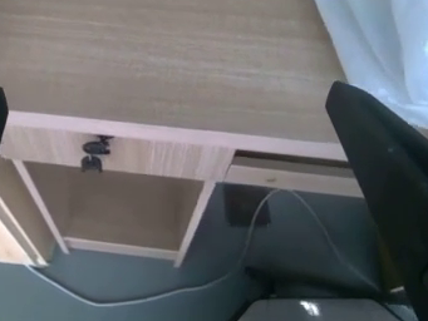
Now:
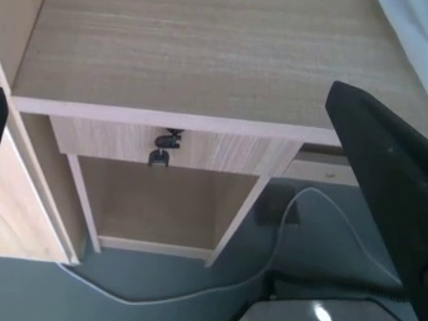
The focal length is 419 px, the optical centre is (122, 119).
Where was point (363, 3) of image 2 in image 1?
[303, 4]
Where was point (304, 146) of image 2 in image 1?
[237, 152]
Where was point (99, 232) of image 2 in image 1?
[64, 234]
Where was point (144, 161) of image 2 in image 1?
[80, 166]
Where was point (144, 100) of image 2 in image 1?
[67, 106]
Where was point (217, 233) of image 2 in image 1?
[181, 235]
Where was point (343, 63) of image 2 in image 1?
[275, 66]
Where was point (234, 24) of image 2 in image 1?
[168, 26]
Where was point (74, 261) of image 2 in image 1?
[41, 262]
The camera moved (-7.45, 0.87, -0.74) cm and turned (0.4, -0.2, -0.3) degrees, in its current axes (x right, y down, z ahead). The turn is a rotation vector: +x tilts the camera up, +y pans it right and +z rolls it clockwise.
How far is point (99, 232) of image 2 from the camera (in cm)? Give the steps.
In image 1: (64, 234)
Lens distortion: small
Without the rotation = (64, 234) rotated by (-0.4, 0.2, 0.3) degrees = (65, 237)
Shift in x = 65 - 99 = -34 px
Pixels from centre = 65 - 122 = -57 px
Depth = (focal length * move right - pixels from centre * move ahead) / shift = (419 * (-7.45) - (-57) * (-0.74)) / (-34) = (-3121.55 - 42.18) / (-34) = -3163.73 / (-34) = 93.1 cm
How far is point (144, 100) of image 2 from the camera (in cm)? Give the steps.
In image 1: (67, 106)
Lens distortion: small
Without the rotation = (67, 106) rotated by (-0.4, 0.2, 0.3) degrees = (69, 109)
Shift in x = 69 - 144 = -75 px
Pixels from centre = 69 - 122 = -53 px
Depth = (focal length * move right - pixels from centre * move ahead) / shift = (419 * (-7.45) - (-53) * (-0.74)) / (-75) = (-3121.55 - 39.22) / (-75) = -3160.77 / (-75) = 42.1 cm
